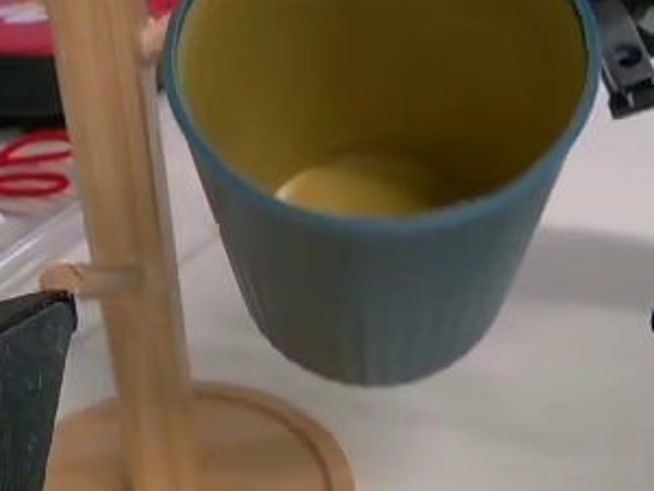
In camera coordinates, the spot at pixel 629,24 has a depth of 21.7 centimeters.
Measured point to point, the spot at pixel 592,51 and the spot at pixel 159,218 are 12.1 centimeters apart.
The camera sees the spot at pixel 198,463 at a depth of 28.1 centimeters.
